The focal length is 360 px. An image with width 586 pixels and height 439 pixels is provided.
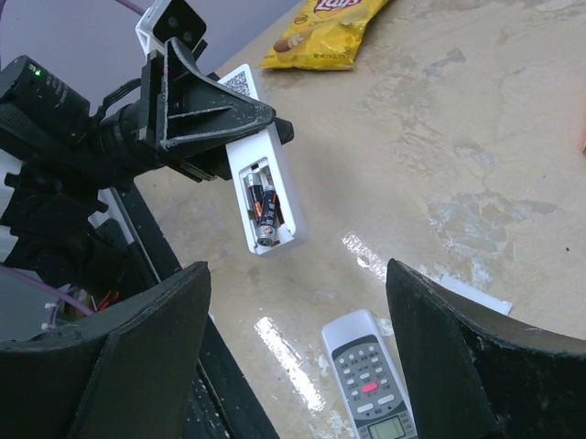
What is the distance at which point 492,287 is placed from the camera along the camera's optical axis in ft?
1.062

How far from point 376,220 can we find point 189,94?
0.229 meters

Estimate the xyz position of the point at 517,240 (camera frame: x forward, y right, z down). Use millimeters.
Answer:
(336, 204, 14)

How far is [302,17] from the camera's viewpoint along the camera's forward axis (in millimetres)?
598

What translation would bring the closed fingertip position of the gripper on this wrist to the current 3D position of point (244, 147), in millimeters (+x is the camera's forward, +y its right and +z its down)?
(99, -37, -71)

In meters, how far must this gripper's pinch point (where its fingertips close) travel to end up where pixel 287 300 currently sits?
0.249

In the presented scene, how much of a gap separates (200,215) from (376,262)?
25.3 cm

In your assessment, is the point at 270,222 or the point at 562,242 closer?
the point at 270,222

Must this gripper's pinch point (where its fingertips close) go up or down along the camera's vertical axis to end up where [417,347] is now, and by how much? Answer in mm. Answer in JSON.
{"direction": "down", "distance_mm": 19}

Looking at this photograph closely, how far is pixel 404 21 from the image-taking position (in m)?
0.541

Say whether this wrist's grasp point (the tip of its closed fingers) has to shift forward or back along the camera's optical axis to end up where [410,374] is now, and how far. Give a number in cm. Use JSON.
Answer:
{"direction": "back", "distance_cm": 3.5}

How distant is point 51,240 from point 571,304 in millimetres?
484

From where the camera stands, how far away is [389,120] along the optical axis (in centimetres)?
45.9

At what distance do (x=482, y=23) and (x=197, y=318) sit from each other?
549mm

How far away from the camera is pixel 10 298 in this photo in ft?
1.788

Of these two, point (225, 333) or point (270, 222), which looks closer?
point (270, 222)

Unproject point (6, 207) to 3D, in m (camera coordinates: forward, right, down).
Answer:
(0.310, -0.256, -0.016)

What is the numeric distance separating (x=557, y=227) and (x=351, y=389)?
0.784ft

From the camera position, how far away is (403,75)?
488 mm

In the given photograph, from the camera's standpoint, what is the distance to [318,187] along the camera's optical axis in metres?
0.448

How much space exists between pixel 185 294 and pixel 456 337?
8.0cm

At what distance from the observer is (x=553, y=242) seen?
32.3 cm

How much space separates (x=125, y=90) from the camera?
29.1 centimetres

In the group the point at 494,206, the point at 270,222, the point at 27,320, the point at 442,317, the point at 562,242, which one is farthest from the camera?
the point at 27,320

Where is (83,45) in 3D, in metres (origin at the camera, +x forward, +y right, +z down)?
(0.550, -0.335, -0.278)

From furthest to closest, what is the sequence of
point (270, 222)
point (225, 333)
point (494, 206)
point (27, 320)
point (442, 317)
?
1. point (27, 320)
2. point (225, 333)
3. point (494, 206)
4. point (270, 222)
5. point (442, 317)
